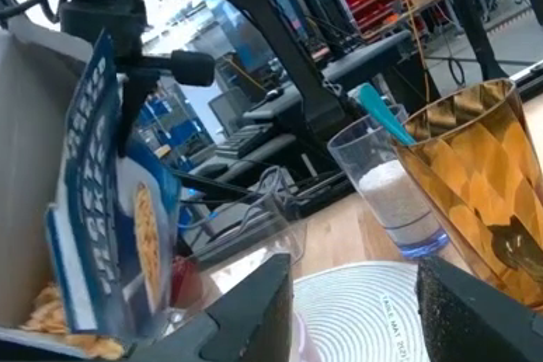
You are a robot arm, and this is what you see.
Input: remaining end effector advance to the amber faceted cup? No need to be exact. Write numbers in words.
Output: one hundred seventy-seven millimetres
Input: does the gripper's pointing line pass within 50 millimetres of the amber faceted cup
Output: no
